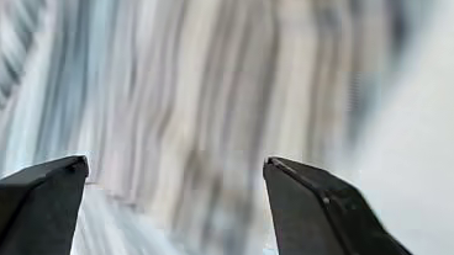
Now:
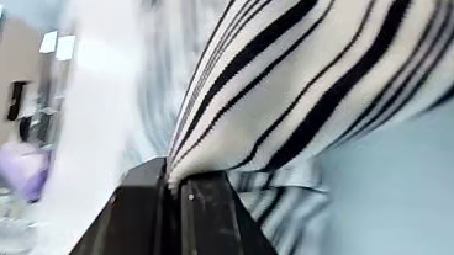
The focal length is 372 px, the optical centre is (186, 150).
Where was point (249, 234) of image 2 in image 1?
on the gripper
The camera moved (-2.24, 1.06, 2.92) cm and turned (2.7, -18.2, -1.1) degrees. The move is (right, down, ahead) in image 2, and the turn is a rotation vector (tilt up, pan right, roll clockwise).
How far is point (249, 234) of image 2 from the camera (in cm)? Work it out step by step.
In image 1: it moves with the camera, so can't triangulate
Depth by eye ≈ 6.5 cm
